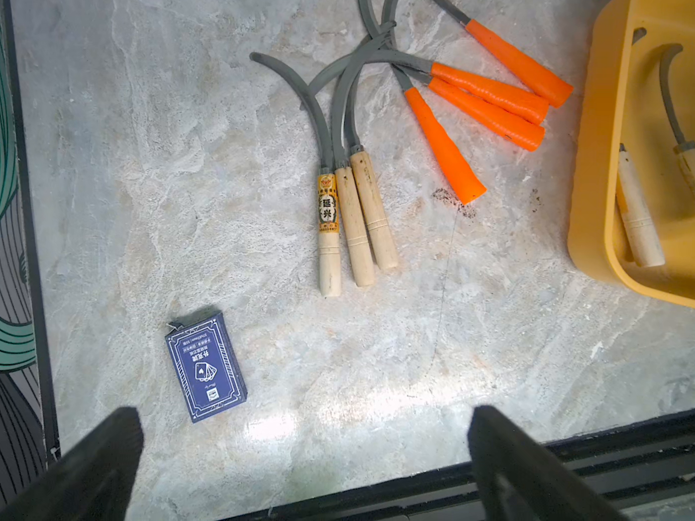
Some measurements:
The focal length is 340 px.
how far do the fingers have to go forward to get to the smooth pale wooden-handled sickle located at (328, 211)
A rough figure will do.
0.28 metres
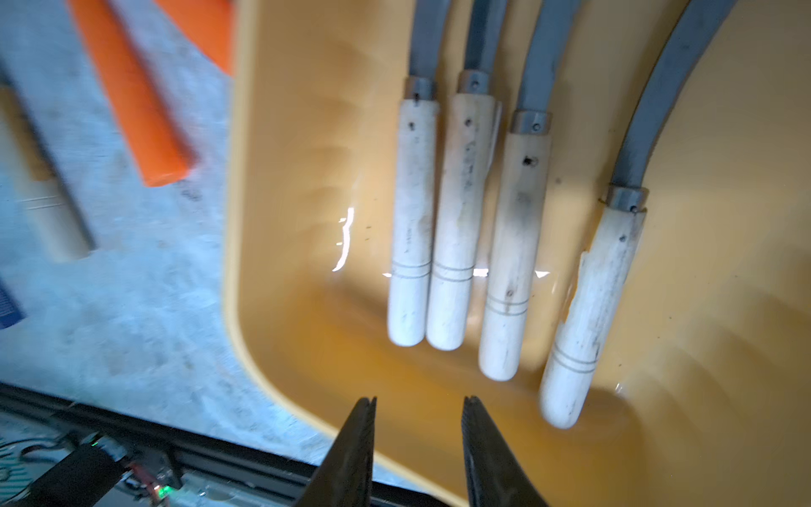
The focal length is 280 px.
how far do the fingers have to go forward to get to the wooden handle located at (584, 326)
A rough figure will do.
0.05 metres
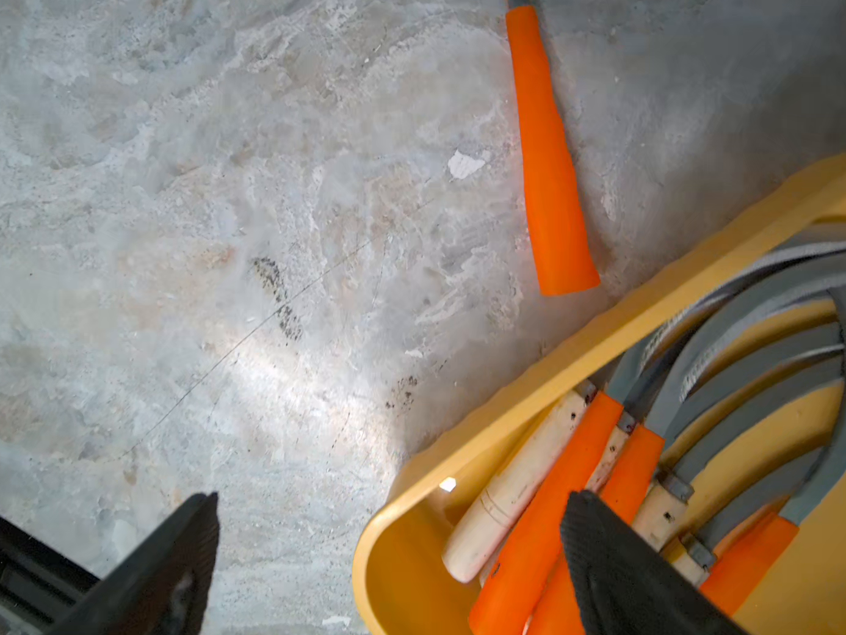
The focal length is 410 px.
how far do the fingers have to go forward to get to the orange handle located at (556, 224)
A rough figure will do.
0.15 metres
